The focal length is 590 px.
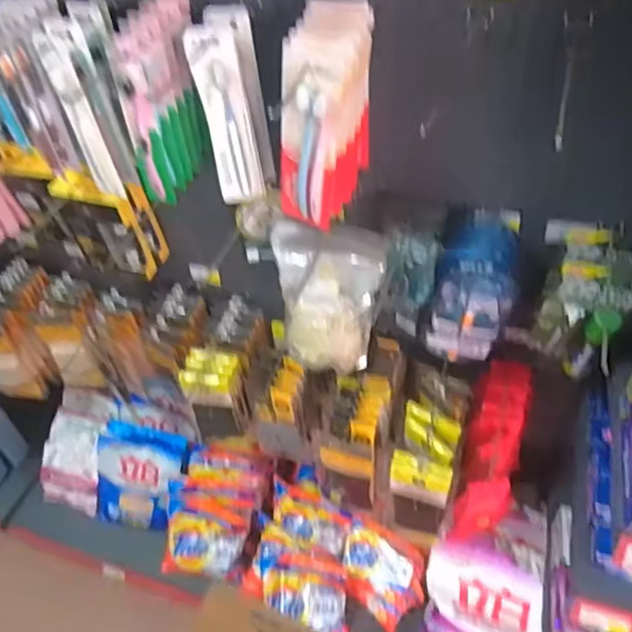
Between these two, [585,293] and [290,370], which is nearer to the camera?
[585,293]

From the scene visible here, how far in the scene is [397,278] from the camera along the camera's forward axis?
838 millimetres

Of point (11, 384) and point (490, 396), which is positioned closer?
point (490, 396)

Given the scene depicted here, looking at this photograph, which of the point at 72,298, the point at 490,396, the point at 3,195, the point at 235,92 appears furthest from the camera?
the point at 72,298

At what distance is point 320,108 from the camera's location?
60.1 centimetres

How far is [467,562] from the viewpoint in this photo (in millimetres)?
1133

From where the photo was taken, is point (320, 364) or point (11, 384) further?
point (11, 384)

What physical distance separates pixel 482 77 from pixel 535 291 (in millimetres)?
301

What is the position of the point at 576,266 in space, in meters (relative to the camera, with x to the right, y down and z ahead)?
(0.311, -0.059, 0.712)

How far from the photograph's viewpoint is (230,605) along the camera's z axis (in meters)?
0.837

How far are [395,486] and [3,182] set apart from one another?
84.9 cm

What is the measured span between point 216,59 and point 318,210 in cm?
20.7

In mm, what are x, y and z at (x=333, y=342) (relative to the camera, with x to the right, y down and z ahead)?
(24, 38, 839)

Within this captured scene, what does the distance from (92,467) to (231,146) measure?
0.933m

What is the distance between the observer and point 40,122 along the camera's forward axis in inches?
31.67

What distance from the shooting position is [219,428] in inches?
43.52

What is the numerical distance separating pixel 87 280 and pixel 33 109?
1.496 ft

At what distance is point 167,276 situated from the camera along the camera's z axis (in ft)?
3.610

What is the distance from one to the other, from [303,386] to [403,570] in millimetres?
453

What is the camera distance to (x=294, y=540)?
4.001 ft

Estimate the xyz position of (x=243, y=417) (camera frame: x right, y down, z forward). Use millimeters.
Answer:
(-133, 188, 1084)

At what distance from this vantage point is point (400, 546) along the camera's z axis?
117.6 centimetres

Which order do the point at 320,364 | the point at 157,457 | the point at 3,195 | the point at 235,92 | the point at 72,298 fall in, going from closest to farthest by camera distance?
the point at 235,92, the point at 320,364, the point at 3,195, the point at 72,298, the point at 157,457
